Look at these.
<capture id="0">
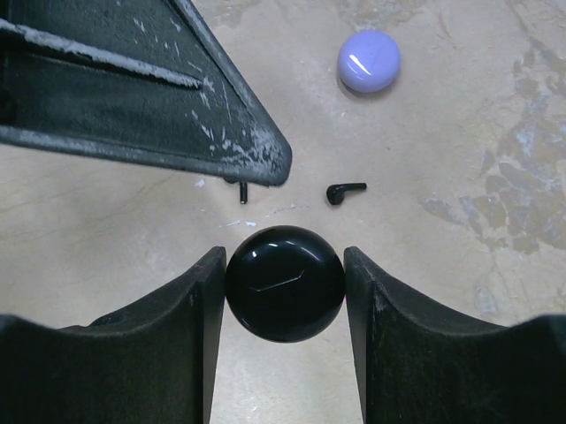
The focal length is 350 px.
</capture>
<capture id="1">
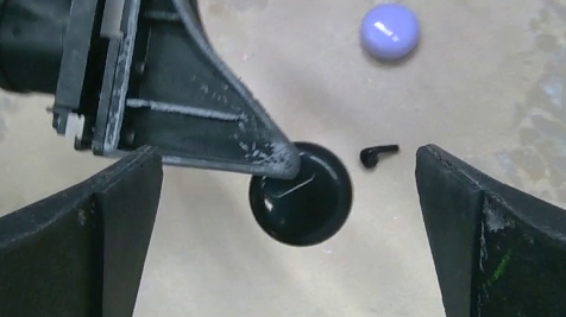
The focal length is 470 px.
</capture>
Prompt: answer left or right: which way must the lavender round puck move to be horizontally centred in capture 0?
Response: left

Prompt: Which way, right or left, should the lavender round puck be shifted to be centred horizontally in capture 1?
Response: left

